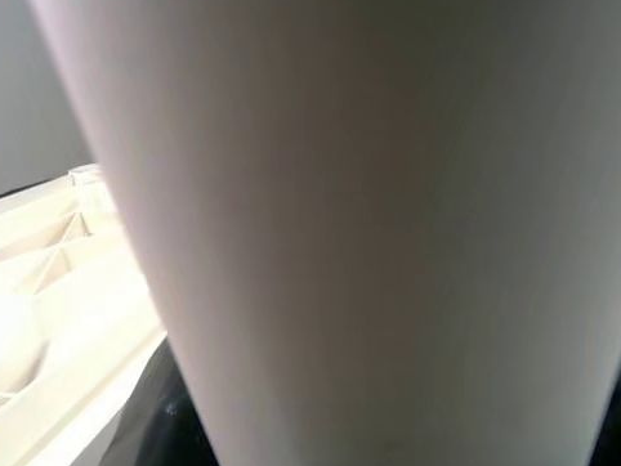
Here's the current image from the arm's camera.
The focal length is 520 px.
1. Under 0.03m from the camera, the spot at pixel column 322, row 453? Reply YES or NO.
NO
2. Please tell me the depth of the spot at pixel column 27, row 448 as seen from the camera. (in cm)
Roughly 20.9cm
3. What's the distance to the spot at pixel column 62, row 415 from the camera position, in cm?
Roughly 22.8cm
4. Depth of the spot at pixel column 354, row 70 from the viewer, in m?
Roughly 0.038m
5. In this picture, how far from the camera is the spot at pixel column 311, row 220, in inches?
Roughly 1.7in
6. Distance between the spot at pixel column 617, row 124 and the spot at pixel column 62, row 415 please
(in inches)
Roughly 9.6in
